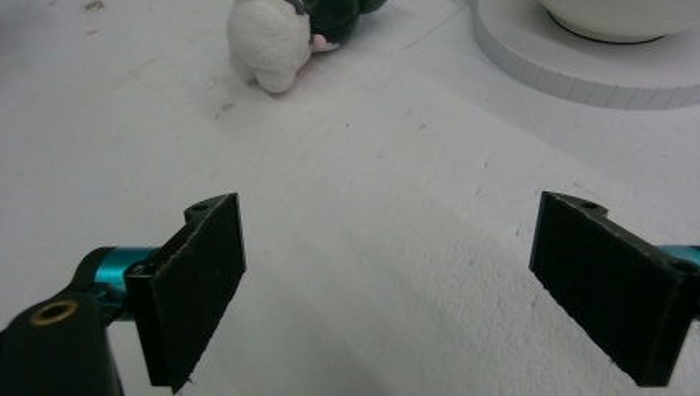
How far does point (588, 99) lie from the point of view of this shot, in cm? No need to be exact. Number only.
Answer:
21
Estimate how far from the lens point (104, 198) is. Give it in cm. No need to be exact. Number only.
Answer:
20
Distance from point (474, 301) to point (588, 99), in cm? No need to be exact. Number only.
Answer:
14
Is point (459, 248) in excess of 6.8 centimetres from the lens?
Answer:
Yes.
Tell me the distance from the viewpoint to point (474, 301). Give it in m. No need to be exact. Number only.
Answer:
0.15
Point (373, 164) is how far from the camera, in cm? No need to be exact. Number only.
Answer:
19
